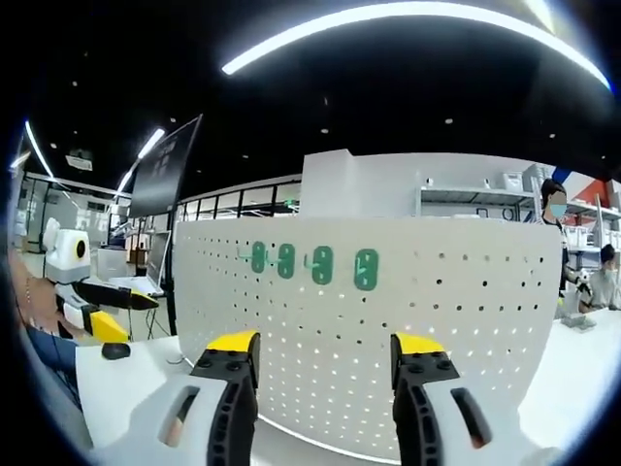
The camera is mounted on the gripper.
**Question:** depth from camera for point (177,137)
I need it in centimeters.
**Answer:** About 58.6 cm.

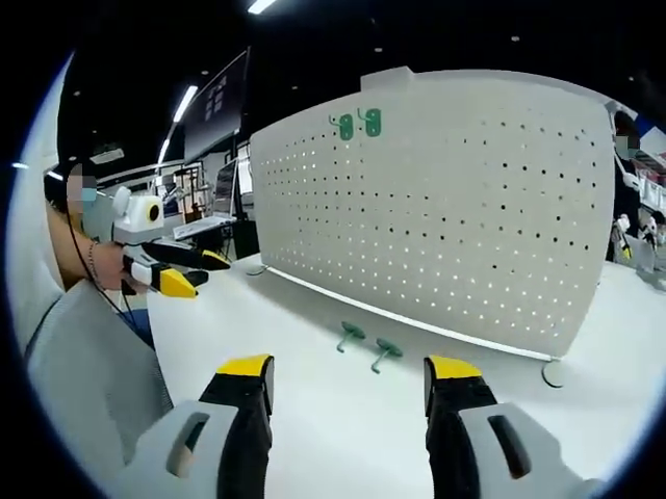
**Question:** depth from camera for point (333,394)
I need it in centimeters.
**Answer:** About 22.2 cm.

